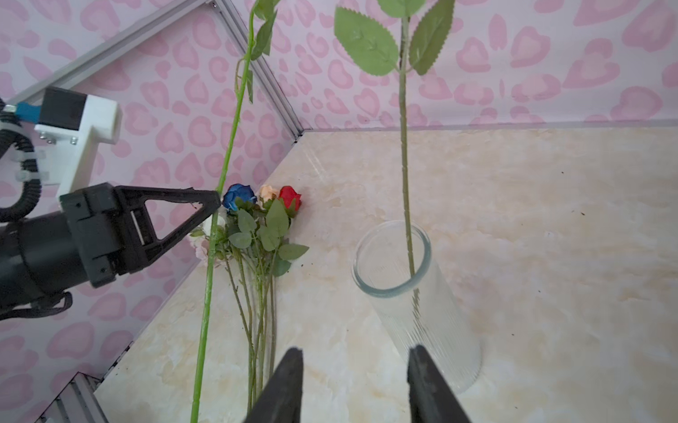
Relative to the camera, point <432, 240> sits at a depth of 46.7 centimetres.
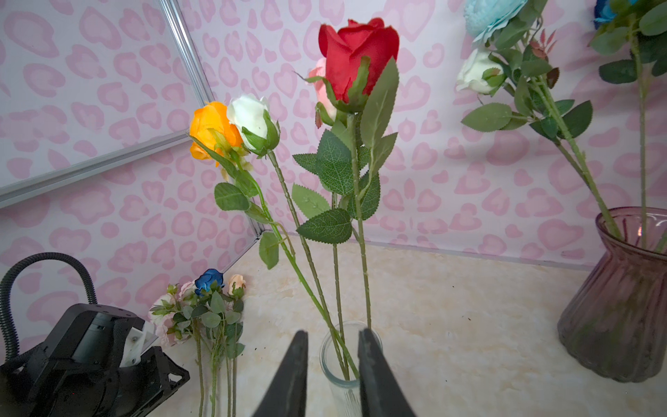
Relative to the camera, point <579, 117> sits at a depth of 30.0 centimetres.
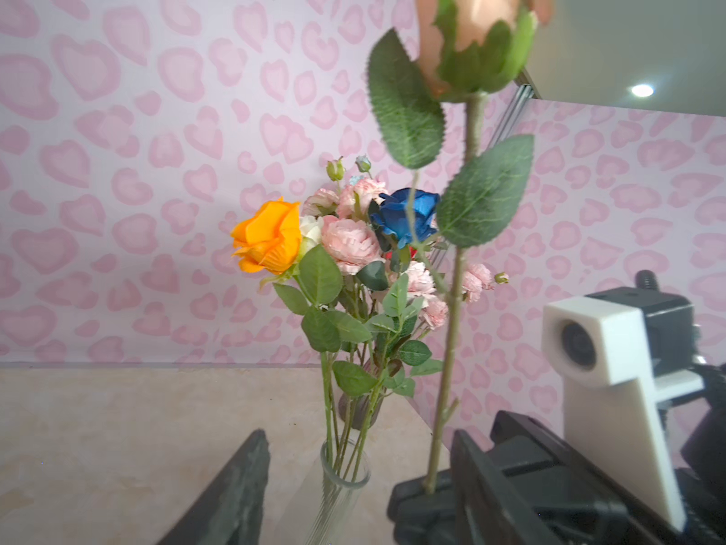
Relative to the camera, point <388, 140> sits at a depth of 11.2 centimetres.
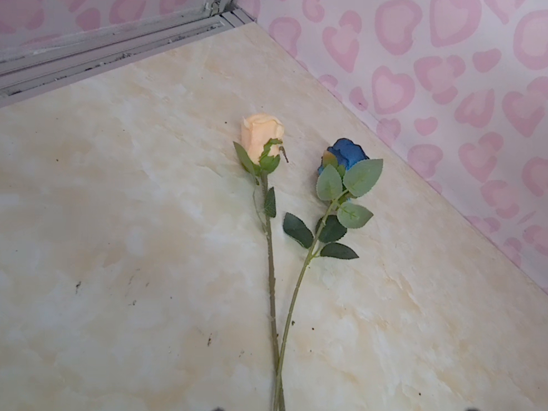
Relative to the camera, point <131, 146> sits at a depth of 36.7 centimetres.
